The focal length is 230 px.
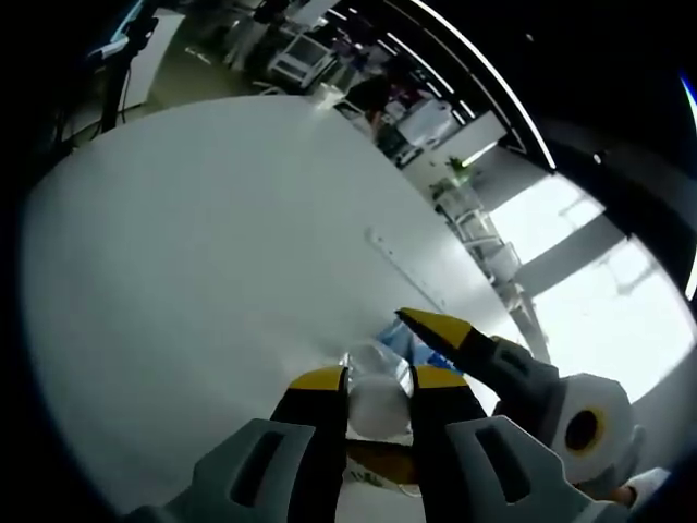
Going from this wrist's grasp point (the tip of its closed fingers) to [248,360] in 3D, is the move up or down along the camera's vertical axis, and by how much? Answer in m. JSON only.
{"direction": "down", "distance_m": 0.034}

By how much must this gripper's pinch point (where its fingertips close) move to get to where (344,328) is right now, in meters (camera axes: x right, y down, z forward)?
(-0.032, 0.026, 0.167)

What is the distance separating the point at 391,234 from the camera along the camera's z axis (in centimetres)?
53.6

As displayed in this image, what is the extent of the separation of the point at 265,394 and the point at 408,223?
0.58m

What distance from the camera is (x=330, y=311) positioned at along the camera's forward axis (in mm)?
289

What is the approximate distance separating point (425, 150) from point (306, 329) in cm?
303.6

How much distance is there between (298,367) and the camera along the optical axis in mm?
217

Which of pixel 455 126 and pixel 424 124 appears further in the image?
pixel 455 126

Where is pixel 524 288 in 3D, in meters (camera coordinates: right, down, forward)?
(2.043, 0.255, 2.611)

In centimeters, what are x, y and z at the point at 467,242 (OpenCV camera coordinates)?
(76.4, -21.2, 172.7)

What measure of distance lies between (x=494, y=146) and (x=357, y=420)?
253.85 inches

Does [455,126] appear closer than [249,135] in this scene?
No

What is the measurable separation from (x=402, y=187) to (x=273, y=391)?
2.573 feet

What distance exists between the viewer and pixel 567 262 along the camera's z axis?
7.254ft

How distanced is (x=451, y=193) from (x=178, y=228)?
325.7 cm

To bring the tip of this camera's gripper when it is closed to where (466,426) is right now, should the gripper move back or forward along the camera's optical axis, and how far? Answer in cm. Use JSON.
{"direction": "back", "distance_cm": 6.8}

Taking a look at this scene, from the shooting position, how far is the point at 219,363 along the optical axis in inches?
6.22

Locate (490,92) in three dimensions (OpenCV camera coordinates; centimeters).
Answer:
(246.5, -366.9, 326.8)

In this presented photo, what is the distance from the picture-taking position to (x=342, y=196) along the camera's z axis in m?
0.46

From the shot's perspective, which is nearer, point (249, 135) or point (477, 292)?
point (249, 135)

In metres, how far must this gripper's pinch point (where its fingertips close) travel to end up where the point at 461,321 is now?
0.07

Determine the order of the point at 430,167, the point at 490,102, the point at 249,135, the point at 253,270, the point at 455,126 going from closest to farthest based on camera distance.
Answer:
the point at 253,270, the point at 249,135, the point at 430,167, the point at 490,102, the point at 455,126

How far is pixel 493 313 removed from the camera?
3.164ft

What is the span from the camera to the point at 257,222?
0.876 feet

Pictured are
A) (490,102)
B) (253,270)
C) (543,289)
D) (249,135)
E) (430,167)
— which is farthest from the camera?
(490,102)

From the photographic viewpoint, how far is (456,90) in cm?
400.0

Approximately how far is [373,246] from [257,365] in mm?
312
